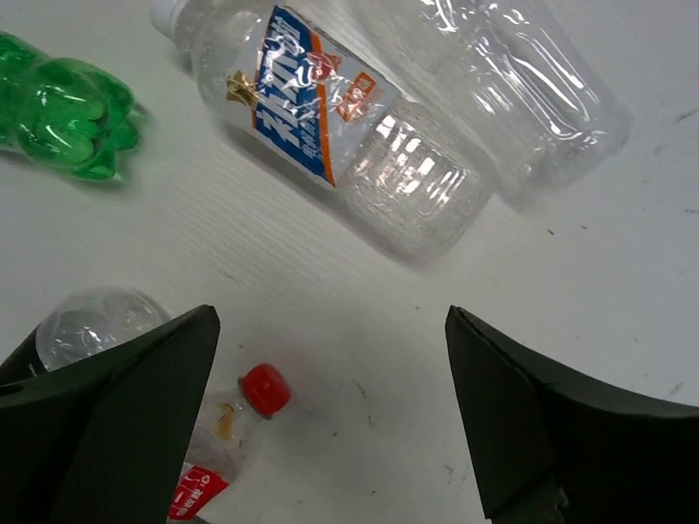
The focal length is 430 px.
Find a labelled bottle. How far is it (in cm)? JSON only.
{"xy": [275, 76], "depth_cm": 19.8}
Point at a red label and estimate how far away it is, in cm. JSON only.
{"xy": [200, 485], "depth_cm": 24.9}
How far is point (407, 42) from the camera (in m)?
0.26
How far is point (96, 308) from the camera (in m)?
0.24
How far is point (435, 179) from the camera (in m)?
0.21
